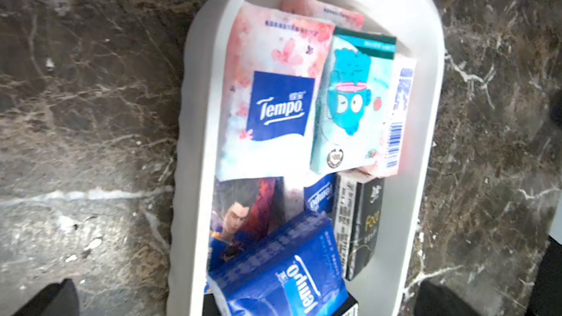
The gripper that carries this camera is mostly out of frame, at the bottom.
the teal cartoon pack seen at (357, 72) camera distance	0.17 m.
gripper translation to the white box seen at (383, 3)	Right by 0.08 m, up by 0.05 m, forward by 0.14 m.
hand-cam up/down offset from the gripper's centerline to the teal cartoon pack seen at (357, 72)	Up by 0.03 m.
the blue Tempo pack seen at (280, 286) left-right relation to gripper	Right.
the blue Tempo pack seen at (280, 286) distance along gripper axis	0.05 m.
side shift to align with the teal cartoon pack seen at (357, 72)	Right by 0.05 m.
